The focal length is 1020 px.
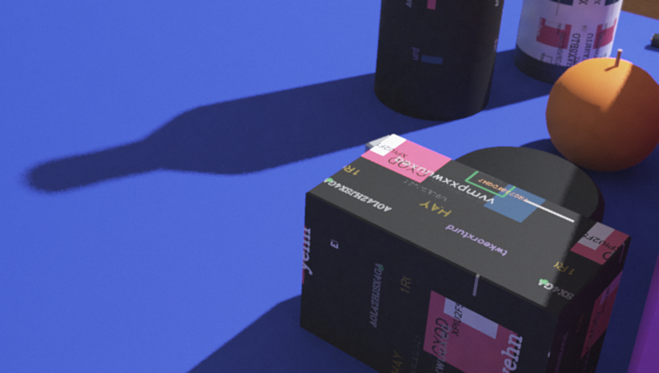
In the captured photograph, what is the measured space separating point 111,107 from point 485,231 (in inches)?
11.98

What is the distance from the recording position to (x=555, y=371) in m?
0.400

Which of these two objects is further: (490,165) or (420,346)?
(490,165)

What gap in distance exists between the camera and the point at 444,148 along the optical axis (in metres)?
0.612

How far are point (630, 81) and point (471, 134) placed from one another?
0.344ft

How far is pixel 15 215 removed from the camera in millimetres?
536

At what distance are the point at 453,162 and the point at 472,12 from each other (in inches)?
6.83

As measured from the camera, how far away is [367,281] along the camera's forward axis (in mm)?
431

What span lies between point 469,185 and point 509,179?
0.088m

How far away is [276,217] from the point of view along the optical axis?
545 mm

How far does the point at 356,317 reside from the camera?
1.460 ft

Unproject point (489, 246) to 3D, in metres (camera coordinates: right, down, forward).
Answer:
(0.064, 0.024, 0.405)

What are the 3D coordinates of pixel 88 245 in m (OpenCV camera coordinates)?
(-0.123, 0.030, 0.517)

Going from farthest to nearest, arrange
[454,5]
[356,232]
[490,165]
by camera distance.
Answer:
[454,5], [490,165], [356,232]

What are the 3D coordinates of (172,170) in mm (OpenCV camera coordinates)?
(-89, -9, 578)

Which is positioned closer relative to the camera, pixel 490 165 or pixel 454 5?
pixel 490 165

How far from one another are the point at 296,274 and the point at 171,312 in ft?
0.217

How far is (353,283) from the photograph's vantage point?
0.436 m

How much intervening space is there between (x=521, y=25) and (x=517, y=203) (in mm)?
291

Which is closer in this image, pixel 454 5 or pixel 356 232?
pixel 356 232

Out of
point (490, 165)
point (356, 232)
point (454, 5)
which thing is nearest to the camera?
point (356, 232)

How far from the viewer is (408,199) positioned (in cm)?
42.9

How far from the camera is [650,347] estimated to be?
0.279 metres
